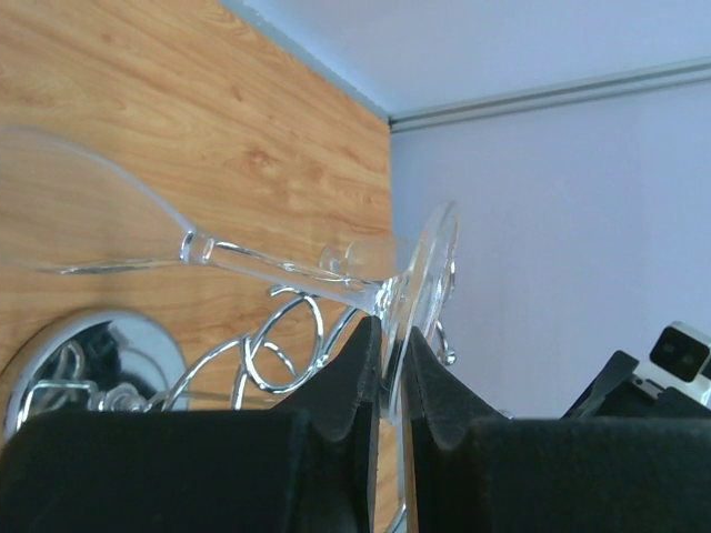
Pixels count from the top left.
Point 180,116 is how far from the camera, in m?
0.46 m.
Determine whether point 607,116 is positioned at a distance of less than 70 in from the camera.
Yep.
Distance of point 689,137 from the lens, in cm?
70 cm.
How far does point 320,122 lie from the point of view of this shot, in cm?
67 cm.
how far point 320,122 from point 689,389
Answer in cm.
54 cm.
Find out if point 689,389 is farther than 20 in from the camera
Nope.
